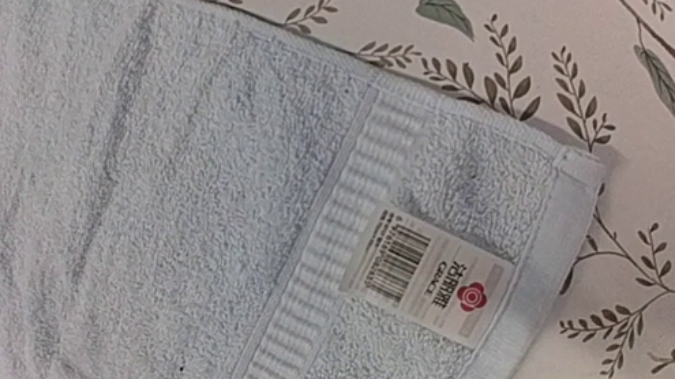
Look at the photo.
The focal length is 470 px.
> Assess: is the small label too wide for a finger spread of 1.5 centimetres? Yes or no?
yes
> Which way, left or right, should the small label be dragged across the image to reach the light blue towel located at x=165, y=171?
left
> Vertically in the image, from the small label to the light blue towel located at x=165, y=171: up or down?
up
